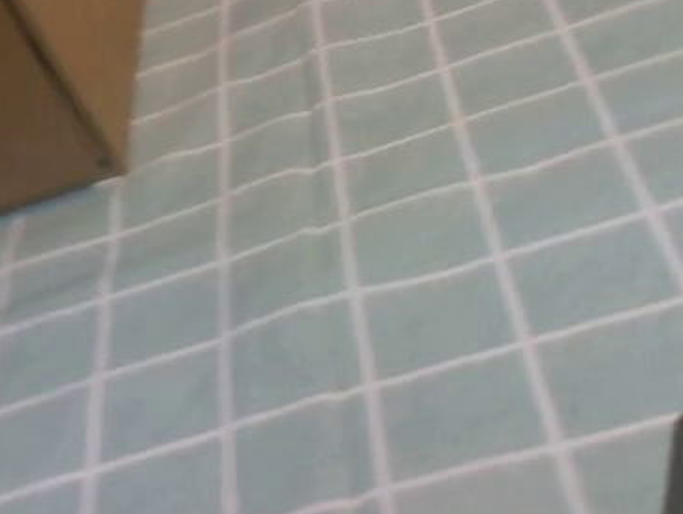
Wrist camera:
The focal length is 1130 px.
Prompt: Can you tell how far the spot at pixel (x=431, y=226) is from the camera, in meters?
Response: 0.374 meters.

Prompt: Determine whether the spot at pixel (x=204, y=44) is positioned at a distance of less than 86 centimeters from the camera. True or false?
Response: True.

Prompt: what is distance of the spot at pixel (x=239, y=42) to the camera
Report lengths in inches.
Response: 20.3 inches.

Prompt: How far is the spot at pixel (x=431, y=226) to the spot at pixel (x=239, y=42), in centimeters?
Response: 18.3 centimeters.

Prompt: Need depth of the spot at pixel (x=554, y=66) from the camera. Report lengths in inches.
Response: 16.4 inches.

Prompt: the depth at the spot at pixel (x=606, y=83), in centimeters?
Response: 39.7 centimeters.

